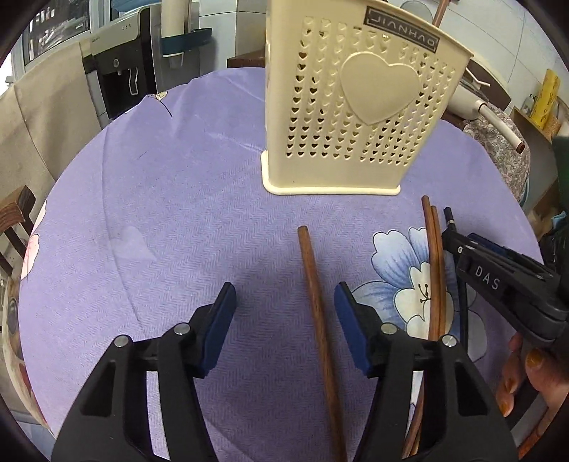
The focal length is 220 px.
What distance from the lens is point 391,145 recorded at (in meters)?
0.142

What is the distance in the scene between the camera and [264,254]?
141 mm

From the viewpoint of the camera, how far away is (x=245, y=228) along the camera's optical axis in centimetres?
15.2

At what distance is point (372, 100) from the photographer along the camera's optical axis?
0.110 meters

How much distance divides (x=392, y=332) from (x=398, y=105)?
132 mm

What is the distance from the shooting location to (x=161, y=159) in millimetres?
189

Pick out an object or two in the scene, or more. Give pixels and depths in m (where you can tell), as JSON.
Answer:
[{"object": "black chopstick", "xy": [449, 217], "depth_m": 0.173}, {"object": "wooden chair", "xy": [14, 220]}, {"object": "purple flowered tablecloth", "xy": [178, 213], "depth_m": 0.154}, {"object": "water dispenser", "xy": [121, 78]}, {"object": "cream perforated utensil holder", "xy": [356, 107], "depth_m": 0.114}, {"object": "single brown chopstick", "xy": [315, 284], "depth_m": 0.129}]

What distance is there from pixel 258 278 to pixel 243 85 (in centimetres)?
34.0

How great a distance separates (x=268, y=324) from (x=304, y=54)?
5.88 inches

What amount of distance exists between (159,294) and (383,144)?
185 mm

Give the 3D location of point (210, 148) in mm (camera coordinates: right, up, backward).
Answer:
(-75, 84, -203)

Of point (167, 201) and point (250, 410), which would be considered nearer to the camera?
point (250, 410)

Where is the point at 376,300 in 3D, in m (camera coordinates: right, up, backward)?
(0.059, -0.046, -0.127)

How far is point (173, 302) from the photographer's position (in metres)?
0.116

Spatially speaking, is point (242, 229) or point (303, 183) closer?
point (242, 229)

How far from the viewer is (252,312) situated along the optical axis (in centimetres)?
11.9

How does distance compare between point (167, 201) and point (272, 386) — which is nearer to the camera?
point (272, 386)

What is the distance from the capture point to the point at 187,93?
0.291m
